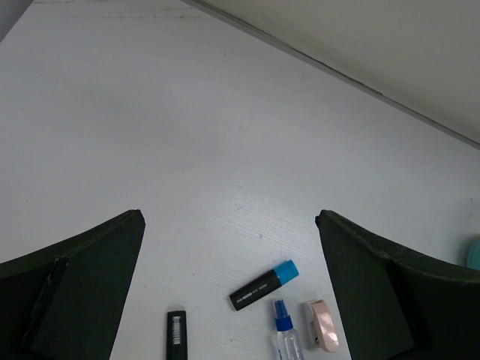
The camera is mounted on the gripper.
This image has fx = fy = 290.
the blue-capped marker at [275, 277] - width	2.7 centimetres
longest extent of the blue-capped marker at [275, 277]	10.4 centimetres
